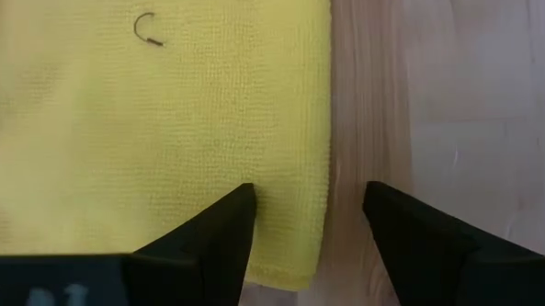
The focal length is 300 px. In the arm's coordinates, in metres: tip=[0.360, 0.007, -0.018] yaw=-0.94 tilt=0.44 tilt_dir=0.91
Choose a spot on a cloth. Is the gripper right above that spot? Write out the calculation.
Cloth: at (135, 125)
Where the gripper would land: (309, 195)
Gap right in the picture ≈ -0.062 m
Gap up in the picture ≈ 0.025 m
Picture right, in the arm's axes = (cos(yaw), sin(yaw)) = (cos(-0.94), sin(-0.94)) = (0.590, -0.808)
Picture up, in the arm's axes = (-sin(yaw), cos(yaw)) = (0.808, 0.590)
Move = gap right * picture right + gap up * picture up = -0.062 * (0.590, -0.808) + 0.025 * (0.808, 0.590) = (-0.016, 0.065) m
Goal = tip + move = (0.360, 0.007) + (-0.016, 0.065) = (0.344, 0.072) m
Length of the move = sqrt((-0.016)^2 + 0.065^2) = 0.067 m
Lined up (within 0.02 m)? 0.067 >= 0.02, so no
